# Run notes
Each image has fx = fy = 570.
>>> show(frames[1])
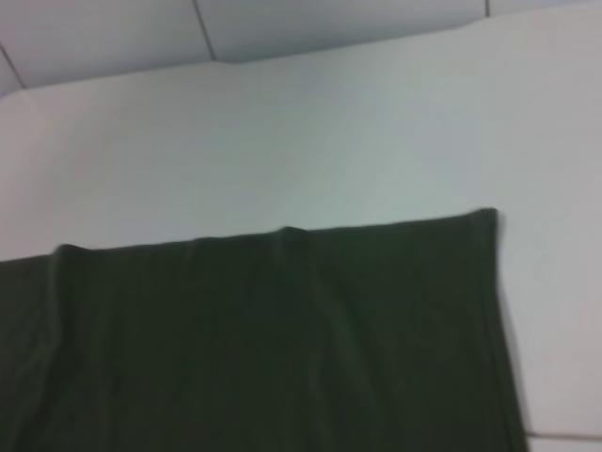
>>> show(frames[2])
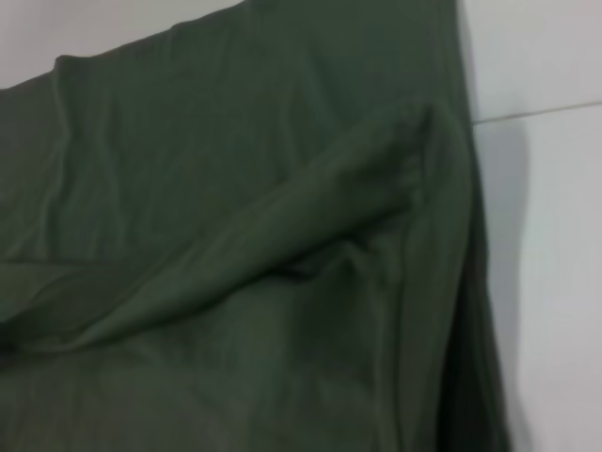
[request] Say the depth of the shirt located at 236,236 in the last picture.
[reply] Approximately 35.5 centimeters.
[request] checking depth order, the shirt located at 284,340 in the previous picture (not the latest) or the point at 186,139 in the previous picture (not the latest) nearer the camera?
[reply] Pretty sure it's the shirt located at 284,340 in the previous picture (not the latest).
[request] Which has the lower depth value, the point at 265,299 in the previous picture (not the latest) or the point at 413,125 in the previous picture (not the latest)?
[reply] Closer: the point at 265,299 in the previous picture (not the latest)
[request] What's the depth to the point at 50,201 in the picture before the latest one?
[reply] About 64.0 centimeters.
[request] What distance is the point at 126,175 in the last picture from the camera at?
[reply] It's 43.9 centimeters away.
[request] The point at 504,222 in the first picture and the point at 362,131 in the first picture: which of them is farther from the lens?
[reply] The more distant is the point at 362,131 in the first picture.
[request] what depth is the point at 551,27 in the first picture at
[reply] The camera is 68.2 centimeters from the point at 551,27 in the first picture.
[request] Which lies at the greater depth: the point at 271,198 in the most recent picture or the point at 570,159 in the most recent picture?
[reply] The point at 271,198 in the most recent picture.
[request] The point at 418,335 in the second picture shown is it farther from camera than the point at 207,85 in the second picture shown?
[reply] No.
